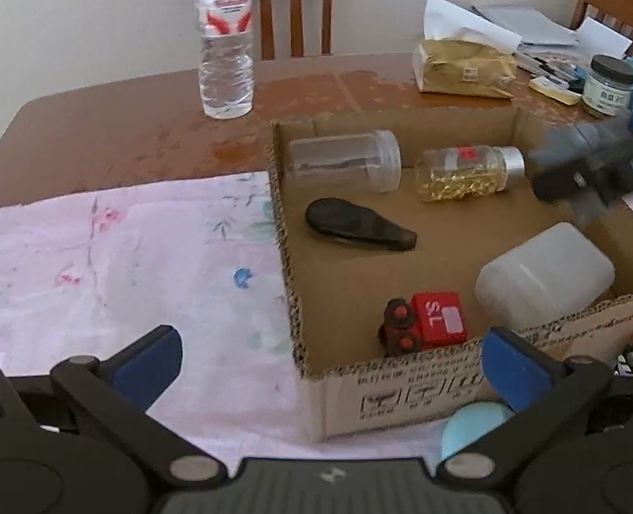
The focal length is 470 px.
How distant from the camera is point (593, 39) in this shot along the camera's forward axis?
3.774ft

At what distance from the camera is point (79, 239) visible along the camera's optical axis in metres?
0.370

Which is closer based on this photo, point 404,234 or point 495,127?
point 404,234

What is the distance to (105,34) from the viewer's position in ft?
3.624

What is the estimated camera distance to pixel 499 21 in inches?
45.62

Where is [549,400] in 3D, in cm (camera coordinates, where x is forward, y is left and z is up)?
(7.6, -4.3, -2.8)

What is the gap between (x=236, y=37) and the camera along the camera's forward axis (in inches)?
17.99

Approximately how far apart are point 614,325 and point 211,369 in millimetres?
249

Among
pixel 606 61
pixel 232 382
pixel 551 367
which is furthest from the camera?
pixel 606 61

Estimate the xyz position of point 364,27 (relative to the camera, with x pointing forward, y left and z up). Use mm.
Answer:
(1262, -141, 679)

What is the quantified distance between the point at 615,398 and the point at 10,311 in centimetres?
38.2

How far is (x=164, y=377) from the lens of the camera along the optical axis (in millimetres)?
124

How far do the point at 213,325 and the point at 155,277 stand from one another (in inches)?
2.59

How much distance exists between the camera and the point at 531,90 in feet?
1.957

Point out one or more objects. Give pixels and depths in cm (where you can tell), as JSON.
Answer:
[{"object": "wooden table", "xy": [137, 125], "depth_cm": 51.9}, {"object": "clear jar", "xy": [345, 160]}, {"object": "red toy vehicle", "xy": [426, 323], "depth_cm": 26.3}, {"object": "shallow cardboard box", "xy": [463, 382], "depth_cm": 23.3}, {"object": "white translucent container", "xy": [545, 279], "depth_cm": 26.6}, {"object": "gold tissue pack", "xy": [463, 69], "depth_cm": 54.1}]

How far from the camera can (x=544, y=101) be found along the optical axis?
0.576 m

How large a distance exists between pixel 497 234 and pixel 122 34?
1.188 meters

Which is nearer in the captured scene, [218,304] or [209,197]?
[218,304]
